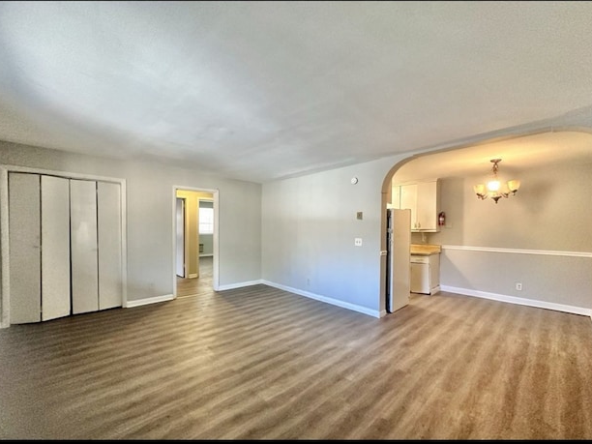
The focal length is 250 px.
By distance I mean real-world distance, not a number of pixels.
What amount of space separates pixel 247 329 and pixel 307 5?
11.1 feet

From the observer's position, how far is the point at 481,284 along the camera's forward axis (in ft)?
16.6

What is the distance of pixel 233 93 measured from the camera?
77.1 inches

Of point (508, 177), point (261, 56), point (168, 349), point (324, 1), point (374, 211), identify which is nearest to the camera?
point (324, 1)

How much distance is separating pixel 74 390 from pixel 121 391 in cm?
40

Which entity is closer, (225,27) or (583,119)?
(225,27)

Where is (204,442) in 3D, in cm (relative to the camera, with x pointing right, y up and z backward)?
(-59, -142, -160)

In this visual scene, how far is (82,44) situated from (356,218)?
370 centimetres

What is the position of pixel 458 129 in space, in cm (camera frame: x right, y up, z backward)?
(168, 96, -257)

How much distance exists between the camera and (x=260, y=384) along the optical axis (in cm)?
219

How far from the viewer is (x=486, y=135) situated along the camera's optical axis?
8.89 feet

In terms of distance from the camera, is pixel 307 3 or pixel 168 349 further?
pixel 168 349

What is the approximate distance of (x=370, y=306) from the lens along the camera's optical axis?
13.0 feet

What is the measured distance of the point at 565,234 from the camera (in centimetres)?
426

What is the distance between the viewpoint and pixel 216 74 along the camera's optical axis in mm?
1719

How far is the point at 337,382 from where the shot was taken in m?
2.24

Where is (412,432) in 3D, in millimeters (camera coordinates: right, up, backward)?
(793, -1433, -1685)

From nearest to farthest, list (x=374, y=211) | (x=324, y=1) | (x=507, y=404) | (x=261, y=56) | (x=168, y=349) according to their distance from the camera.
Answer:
(x=324, y=1) < (x=261, y=56) < (x=507, y=404) < (x=168, y=349) < (x=374, y=211)

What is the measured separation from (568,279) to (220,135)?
5.97 meters

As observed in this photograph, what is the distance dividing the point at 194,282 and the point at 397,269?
4.64m

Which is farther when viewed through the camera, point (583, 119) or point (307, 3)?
point (583, 119)

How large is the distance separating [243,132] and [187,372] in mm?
2518

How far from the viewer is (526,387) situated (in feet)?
7.21
